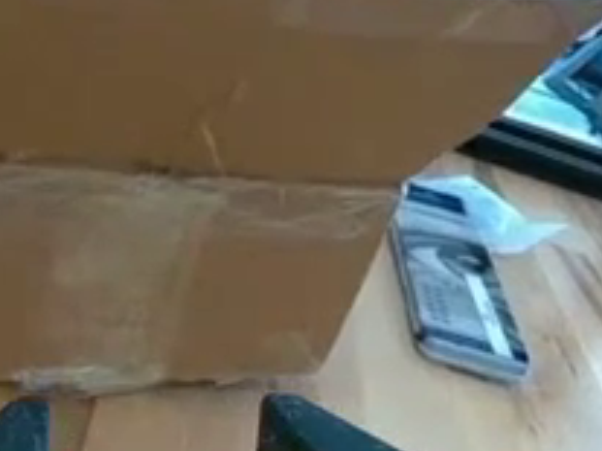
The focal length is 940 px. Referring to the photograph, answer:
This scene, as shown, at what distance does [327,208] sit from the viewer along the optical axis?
1.097 feet

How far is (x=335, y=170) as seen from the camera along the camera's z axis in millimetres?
323

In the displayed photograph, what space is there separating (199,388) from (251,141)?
5.07 inches

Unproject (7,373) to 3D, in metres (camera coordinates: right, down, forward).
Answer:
(-0.107, 0.054, 0.330)

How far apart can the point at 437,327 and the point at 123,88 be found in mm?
267

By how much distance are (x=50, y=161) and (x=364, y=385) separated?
206 mm

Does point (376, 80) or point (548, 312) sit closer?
point (376, 80)

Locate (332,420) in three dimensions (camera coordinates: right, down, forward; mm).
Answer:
(3, 20, 101)

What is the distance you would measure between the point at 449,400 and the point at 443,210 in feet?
0.73

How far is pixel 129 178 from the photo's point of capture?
300 millimetres

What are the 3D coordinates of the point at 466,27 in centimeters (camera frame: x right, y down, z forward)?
(4.4, -5.5, 28.5)

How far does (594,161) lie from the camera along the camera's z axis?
85.6 cm

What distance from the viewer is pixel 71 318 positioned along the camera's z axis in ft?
1.07

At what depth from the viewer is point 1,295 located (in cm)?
30.7

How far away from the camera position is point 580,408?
1.634ft

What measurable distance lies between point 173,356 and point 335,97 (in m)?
0.13

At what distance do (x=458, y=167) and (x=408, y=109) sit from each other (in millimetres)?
481

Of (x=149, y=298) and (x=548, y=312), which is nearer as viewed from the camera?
(x=149, y=298)

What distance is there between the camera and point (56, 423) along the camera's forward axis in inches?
12.96

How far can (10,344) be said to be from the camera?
323 millimetres
